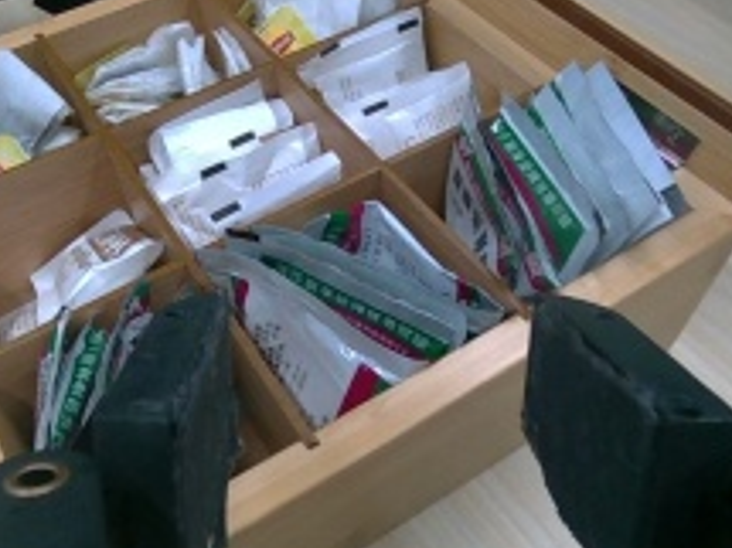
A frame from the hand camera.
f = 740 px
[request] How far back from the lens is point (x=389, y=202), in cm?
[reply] 24.4 centimeters
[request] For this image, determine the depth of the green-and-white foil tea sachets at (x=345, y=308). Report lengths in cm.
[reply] 21.5 centimeters
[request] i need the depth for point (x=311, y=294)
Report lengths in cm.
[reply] 20.6 centimeters
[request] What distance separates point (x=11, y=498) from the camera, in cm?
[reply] 6.3 centimeters
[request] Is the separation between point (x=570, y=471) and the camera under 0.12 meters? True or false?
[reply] true
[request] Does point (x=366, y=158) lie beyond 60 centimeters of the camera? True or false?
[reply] false
